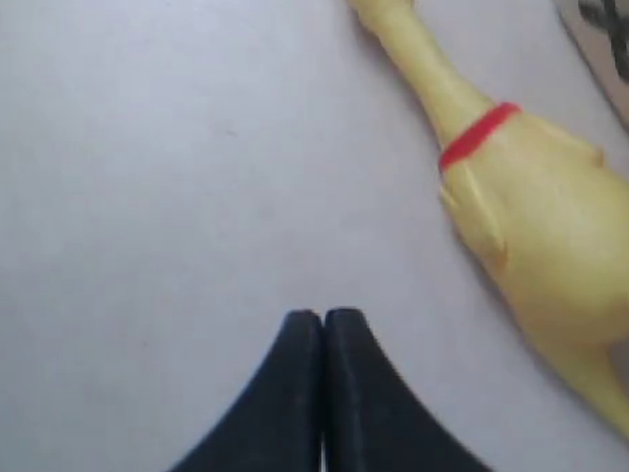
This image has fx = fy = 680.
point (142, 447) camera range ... 38.9 centimetres
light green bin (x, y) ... Light green bin not found
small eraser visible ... No
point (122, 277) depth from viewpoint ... 40.5 centimetres
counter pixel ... (94, 152)
